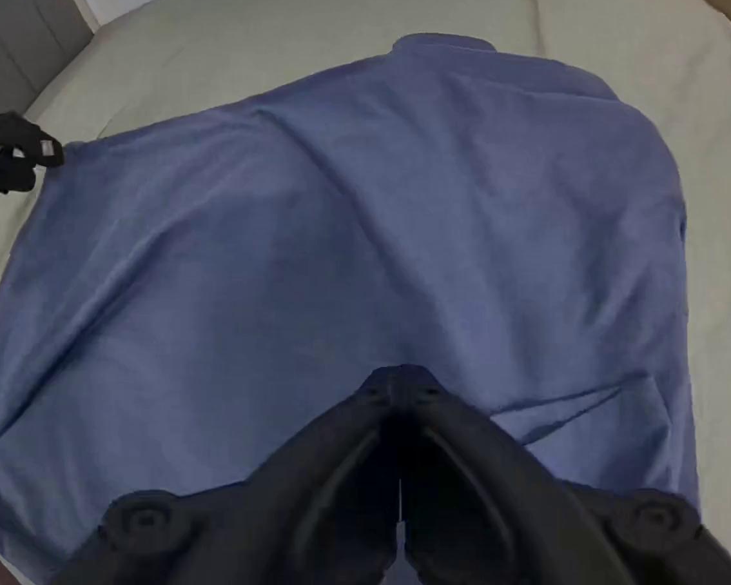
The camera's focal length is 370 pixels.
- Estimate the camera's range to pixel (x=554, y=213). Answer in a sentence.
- Measured from the camera, pixel (x=554, y=213) is 181 millimetres away.
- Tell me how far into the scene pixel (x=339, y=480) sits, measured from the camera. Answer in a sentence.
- Relative to the camera, pixel (x=339, y=480) sits at a depth of 71 millimetres.
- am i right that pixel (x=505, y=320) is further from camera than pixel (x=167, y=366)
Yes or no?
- No
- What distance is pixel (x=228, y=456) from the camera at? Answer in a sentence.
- The camera is separated from pixel (x=228, y=456) by 175 millimetres.
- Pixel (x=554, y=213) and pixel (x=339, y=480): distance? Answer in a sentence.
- A string stretched from pixel (x=554, y=213) to pixel (x=339, y=480) would measure 175 millimetres.
